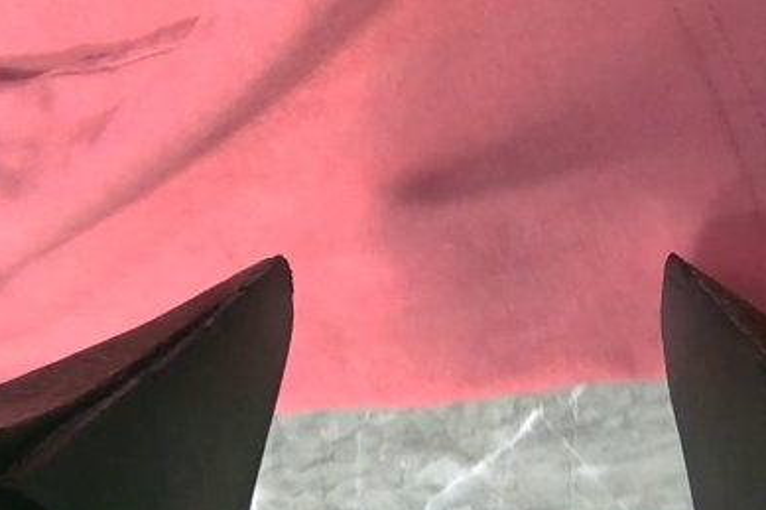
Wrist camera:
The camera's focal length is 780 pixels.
> The cloth seen at column 465, row 14 sideways from the fingers: how far, in meters?
0.002 meters to the left
> Would the cloth seen at column 465, row 14 remain out ahead of the end effector after it moves 0.1 meters forward?
Nope
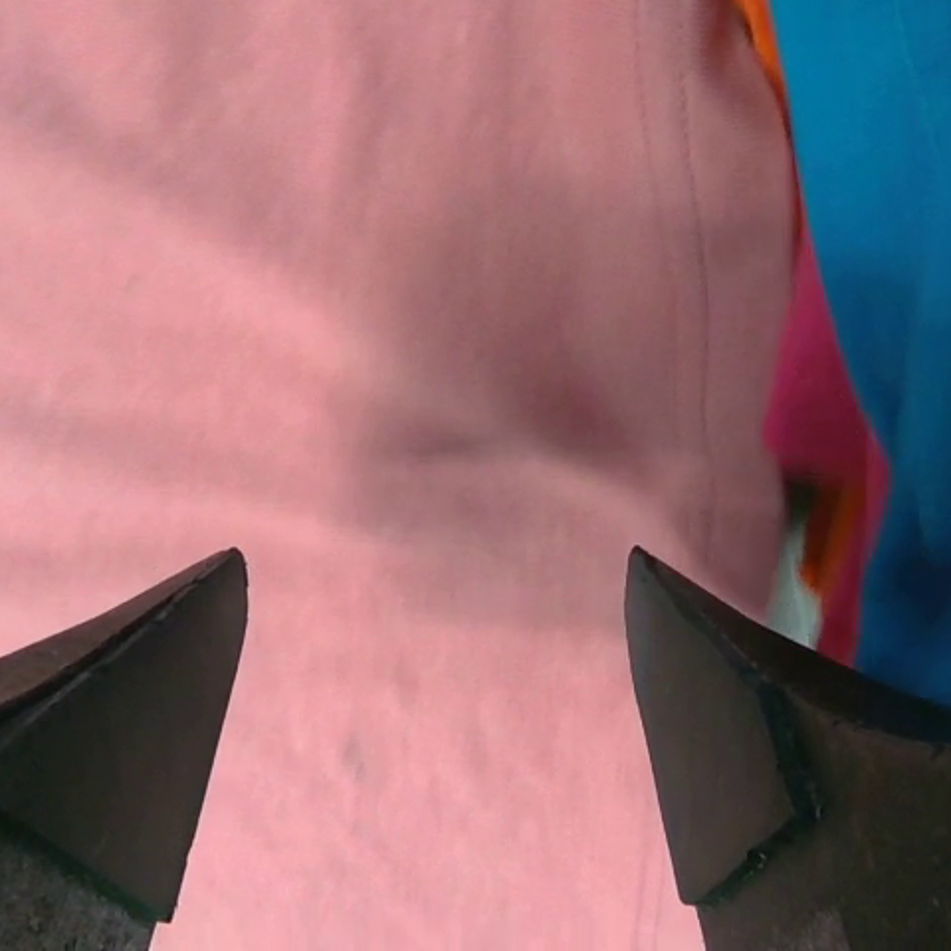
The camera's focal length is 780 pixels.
> The cloth seen at column 389, row 298 sideways from the fingers: how far, in meters?
0.009 meters to the left
